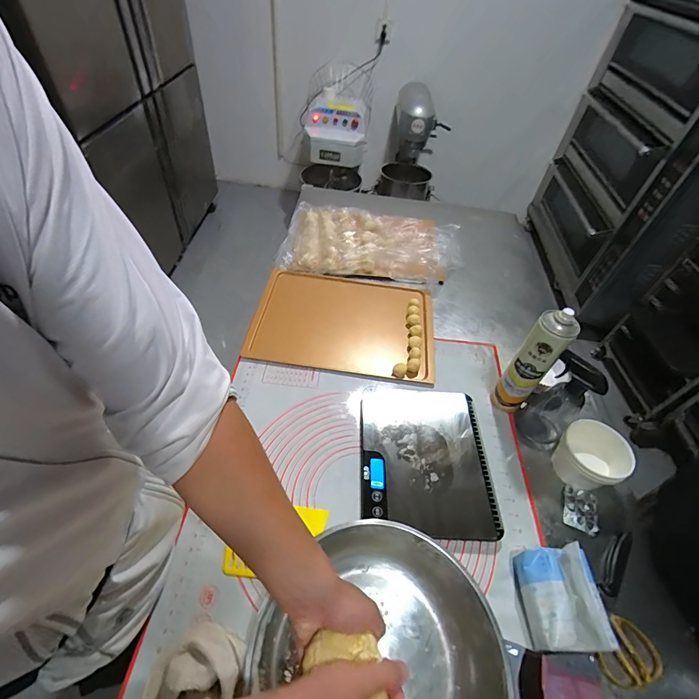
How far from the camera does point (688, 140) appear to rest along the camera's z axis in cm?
146.1

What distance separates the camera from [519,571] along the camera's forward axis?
1.833 ft

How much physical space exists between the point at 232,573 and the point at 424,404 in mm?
452

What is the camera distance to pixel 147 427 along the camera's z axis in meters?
0.305

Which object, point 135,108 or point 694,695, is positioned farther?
point 135,108

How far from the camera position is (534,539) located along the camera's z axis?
0.624 m

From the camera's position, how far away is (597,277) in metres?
2.059

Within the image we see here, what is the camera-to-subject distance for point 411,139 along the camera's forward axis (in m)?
2.191

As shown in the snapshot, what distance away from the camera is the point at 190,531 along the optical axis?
0.575 m

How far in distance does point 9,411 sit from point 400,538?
0.491m

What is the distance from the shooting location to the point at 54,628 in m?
0.346

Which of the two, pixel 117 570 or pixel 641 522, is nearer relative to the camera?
pixel 117 570

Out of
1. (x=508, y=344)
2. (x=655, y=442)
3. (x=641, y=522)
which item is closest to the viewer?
(x=641, y=522)

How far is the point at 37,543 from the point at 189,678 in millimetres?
289

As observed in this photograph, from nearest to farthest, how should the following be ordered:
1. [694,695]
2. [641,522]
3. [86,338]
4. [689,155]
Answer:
[86,338], [694,695], [641,522], [689,155]

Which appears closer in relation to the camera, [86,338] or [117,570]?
[86,338]

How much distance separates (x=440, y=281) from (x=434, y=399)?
406 millimetres

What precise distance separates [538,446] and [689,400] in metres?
1.375

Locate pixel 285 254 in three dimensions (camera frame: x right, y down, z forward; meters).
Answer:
(-0.178, -0.263, 1.025)

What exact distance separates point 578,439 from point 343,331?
0.561 m

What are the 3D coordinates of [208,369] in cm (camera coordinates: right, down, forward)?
(-12.4, 1.8, 32.6)

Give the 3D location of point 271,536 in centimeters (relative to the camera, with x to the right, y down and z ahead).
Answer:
(-7.2, 17.3, 34.3)

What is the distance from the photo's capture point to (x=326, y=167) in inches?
90.29
